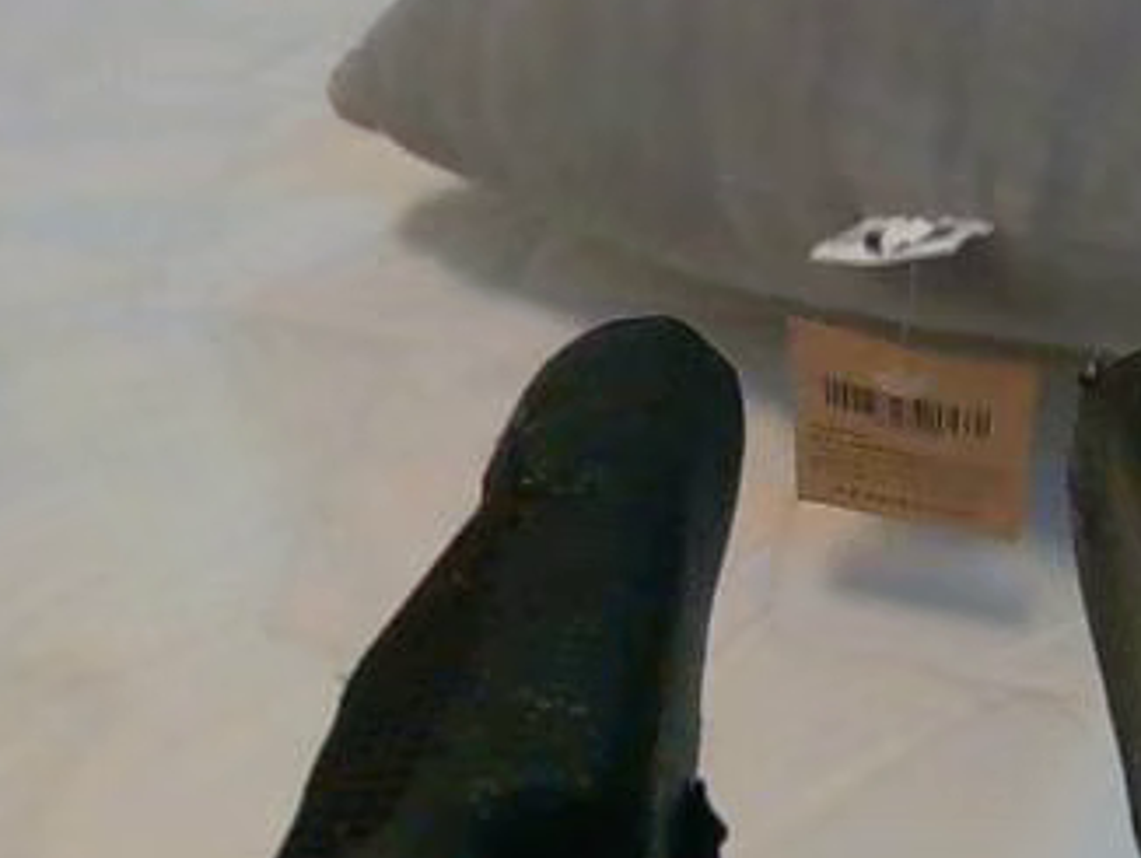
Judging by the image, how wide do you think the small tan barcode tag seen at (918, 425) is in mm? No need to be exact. 44 millimetres
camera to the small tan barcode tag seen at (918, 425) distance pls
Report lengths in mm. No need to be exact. 256 millimetres
